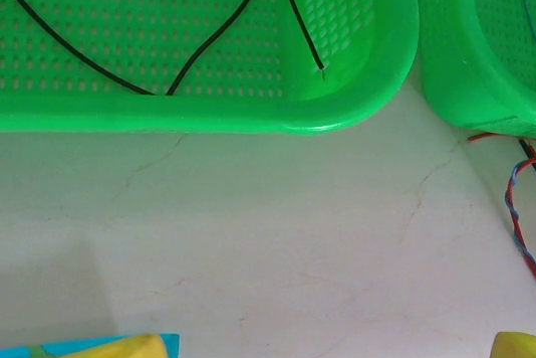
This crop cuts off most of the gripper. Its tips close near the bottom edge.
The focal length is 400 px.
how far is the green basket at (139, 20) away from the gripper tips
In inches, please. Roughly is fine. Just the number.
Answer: 10
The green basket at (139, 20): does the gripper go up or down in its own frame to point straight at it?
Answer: up
